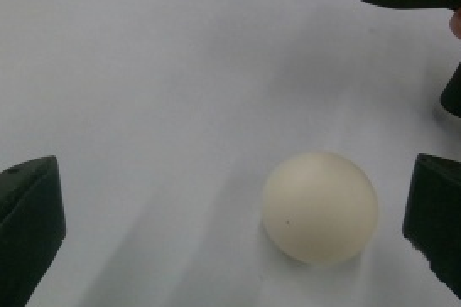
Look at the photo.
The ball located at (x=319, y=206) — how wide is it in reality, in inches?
approx. 1.5 inches
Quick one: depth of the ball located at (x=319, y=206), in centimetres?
approx. 11.8 centimetres
